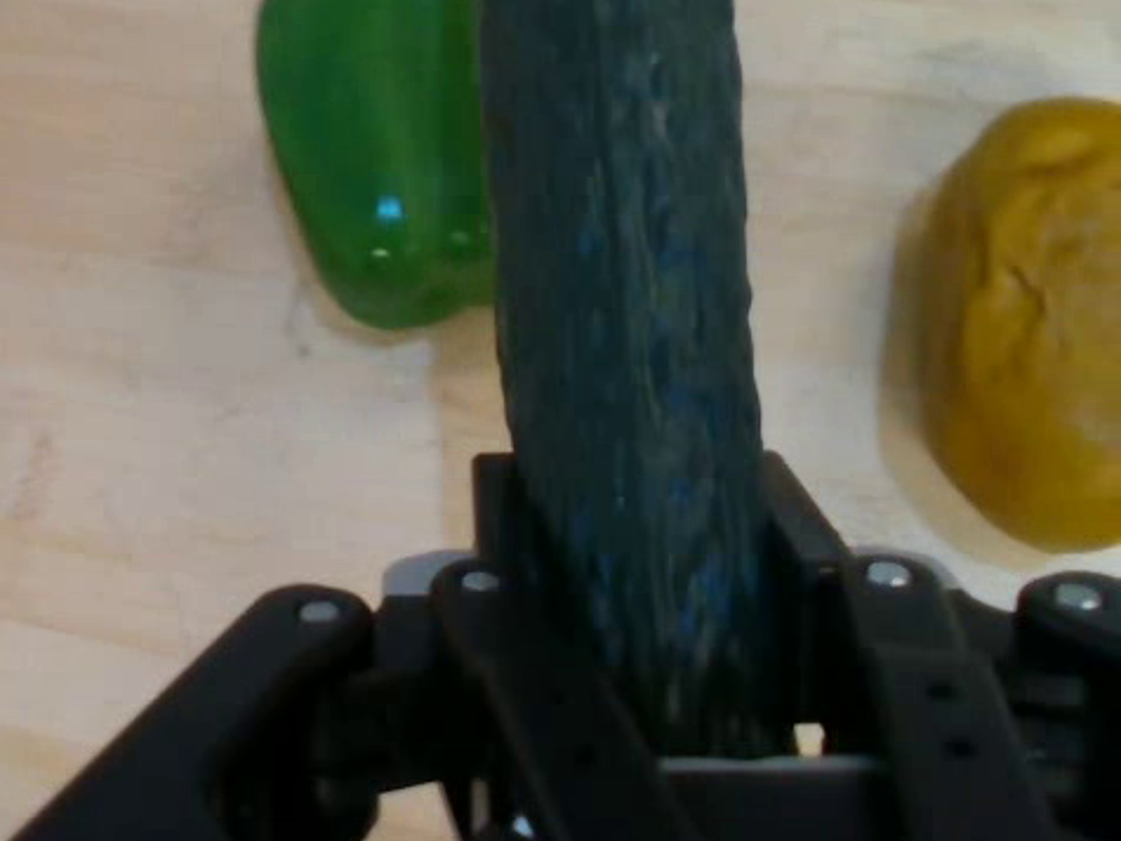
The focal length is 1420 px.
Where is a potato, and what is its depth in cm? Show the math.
Location: (1030, 328)
Endpoints: (1019, 109), (1019, 535)
Span in pixels = 535 - 109 = 426 px
True span ≈ 8.7 cm
Distance from the camera = focal length * true span / span in pixels = 1420 * 8.7 / 426 = 29.0 cm
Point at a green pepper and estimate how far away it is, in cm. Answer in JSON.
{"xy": [368, 163], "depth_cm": 30.2}
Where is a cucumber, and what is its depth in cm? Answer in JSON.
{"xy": [615, 196], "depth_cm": 14.9}
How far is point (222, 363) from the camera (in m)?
0.36
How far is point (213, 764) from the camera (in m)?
0.11
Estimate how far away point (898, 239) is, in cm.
33.1
